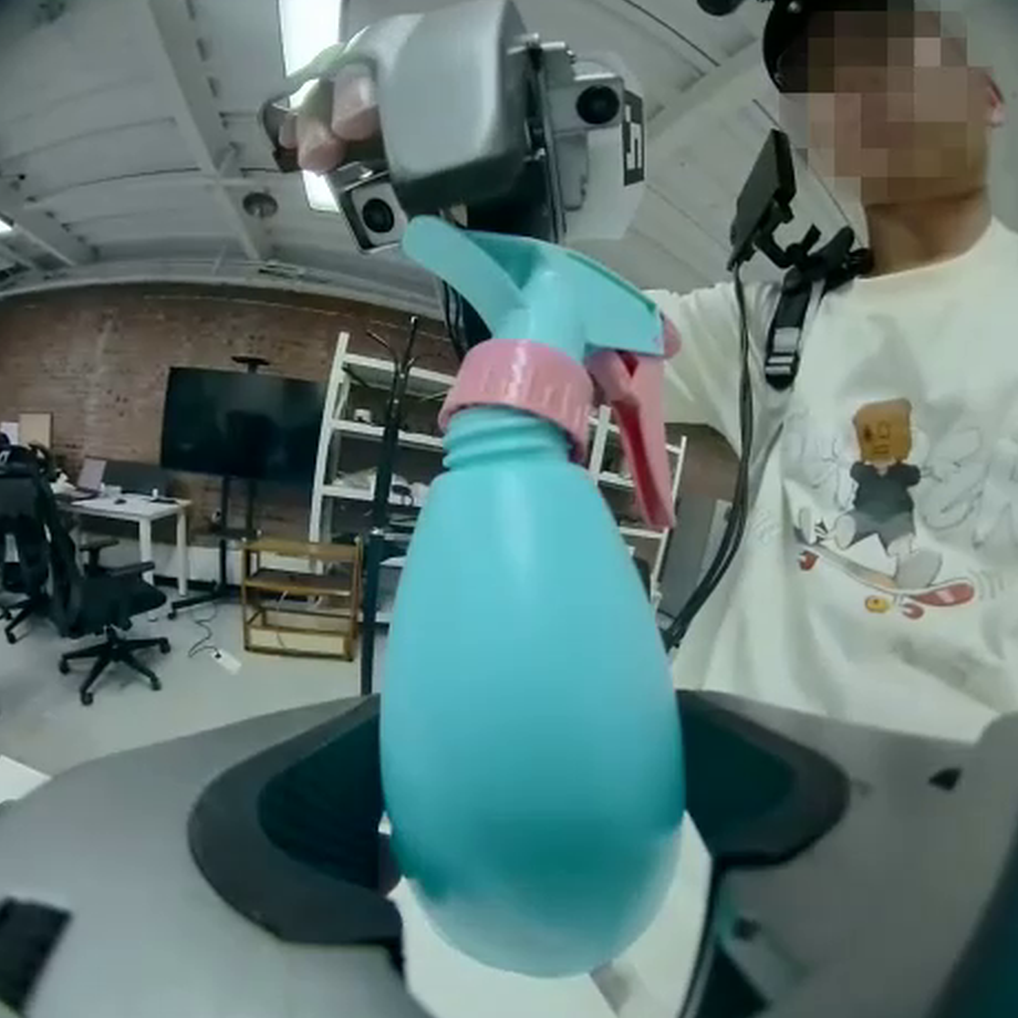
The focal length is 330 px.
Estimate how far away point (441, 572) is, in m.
0.060
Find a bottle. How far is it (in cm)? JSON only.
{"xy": [527, 731], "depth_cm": 5.0}
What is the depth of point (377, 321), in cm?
231.9
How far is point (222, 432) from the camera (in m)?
1.703
